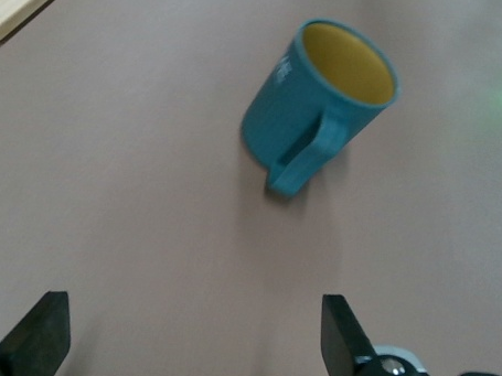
Homework: given the wrist camera view, must the robot's hand move up or down to point directly at the cup at (307, 114)?
Answer: up
What left-right shift would put the TCP in line with the cup at (307, 114)? (in centimetres) A rough figure will do. Don't use digits.
Answer: right by six centimetres
How far is it, along the gripper's heading, from the fingertips to the cup at (307, 114)? (in centimetres) A rough figure will do. Don't use digits.
Answer: twelve centimetres
